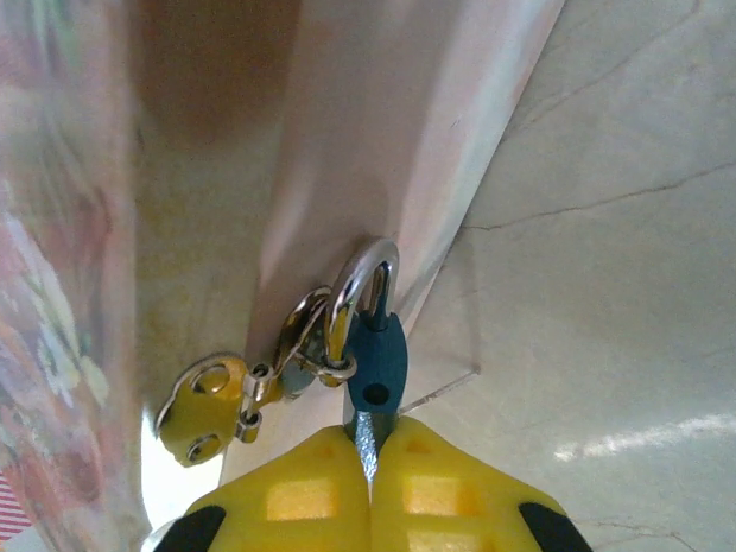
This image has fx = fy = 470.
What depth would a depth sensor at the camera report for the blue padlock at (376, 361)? The range from the camera to the blue padlock at (376, 361) is 3.6 in.
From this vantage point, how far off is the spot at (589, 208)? The spot at (589, 208) has a depth from the camera of 3.9 in.
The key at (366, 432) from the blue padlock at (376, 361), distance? The estimated distance from the blue padlock at (376, 361) to the key at (366, 432) is 0.5 in.
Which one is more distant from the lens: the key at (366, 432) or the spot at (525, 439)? Of the key at (366, 432) and the spot at (525, 439), the one with the larger depth is the spot at (525, 439).
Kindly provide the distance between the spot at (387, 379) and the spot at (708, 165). Between the spot at (387, 379) and the spot at (708, 165), the distance is 2.7 in.
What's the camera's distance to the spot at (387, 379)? The image puts the spot at (387, 379) at a depth of 3.5 in.
